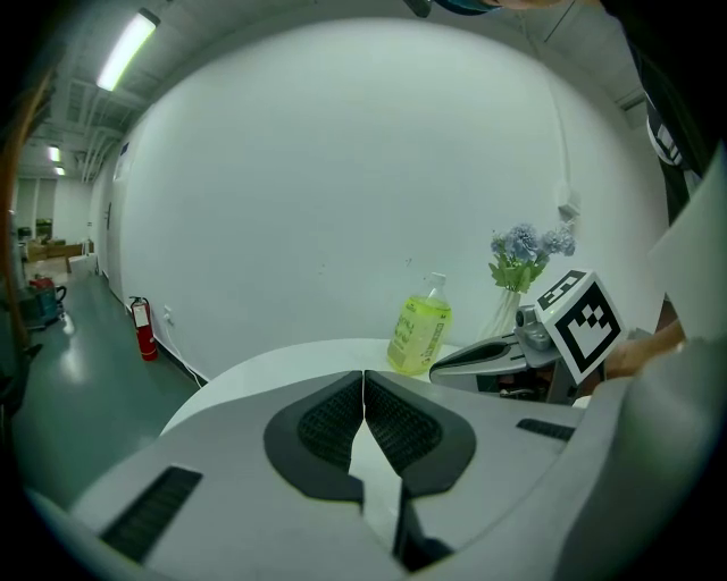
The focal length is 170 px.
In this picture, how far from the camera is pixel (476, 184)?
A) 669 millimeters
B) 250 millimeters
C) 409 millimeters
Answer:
C) 409 millimeters
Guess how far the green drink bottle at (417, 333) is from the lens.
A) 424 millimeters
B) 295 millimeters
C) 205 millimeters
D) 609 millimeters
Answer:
B) 295 millimeters
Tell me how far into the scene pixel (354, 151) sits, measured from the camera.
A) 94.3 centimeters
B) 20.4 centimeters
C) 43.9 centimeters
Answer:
C) 43.9 centimeters
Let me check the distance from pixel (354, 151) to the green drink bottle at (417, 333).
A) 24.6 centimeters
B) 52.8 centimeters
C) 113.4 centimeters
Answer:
B) 52.8 centimeters
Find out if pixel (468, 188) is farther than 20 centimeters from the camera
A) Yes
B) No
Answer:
A) Yes
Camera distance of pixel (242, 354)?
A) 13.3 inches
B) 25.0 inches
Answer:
B) 25.0 inches
